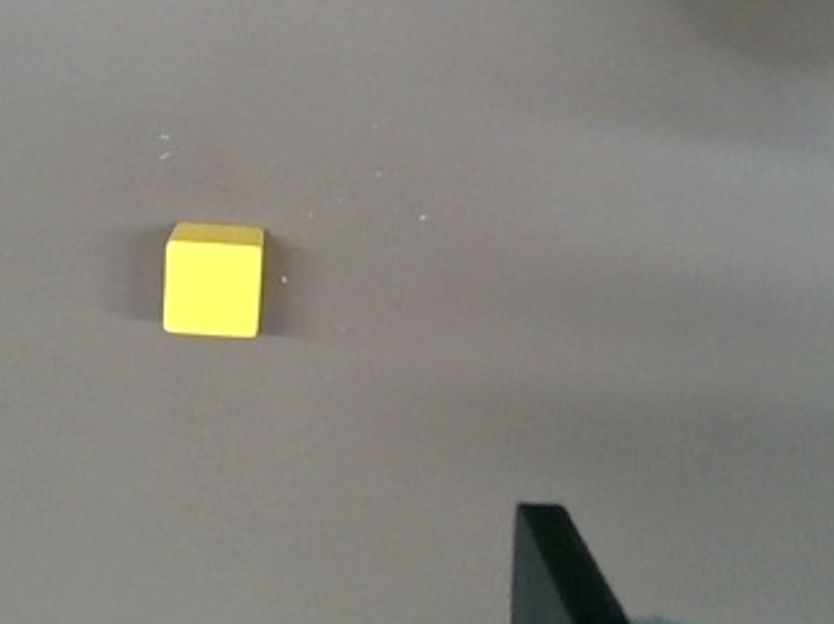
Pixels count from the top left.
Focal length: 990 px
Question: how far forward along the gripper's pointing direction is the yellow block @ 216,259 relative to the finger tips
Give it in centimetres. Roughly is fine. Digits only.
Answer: 35

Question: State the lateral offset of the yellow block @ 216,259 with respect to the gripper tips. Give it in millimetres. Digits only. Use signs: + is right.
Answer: -28

